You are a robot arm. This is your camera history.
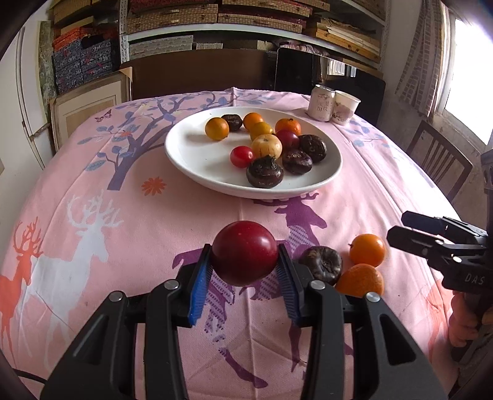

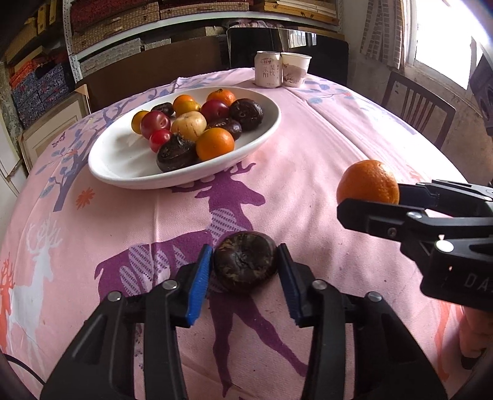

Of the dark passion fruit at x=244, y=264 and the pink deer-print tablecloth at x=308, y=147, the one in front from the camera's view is the dark passion fruit.
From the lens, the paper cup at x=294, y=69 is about 347 mm away.
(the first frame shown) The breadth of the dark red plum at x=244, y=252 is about 38 mm.
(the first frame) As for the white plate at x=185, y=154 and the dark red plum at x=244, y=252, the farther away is the white plate.
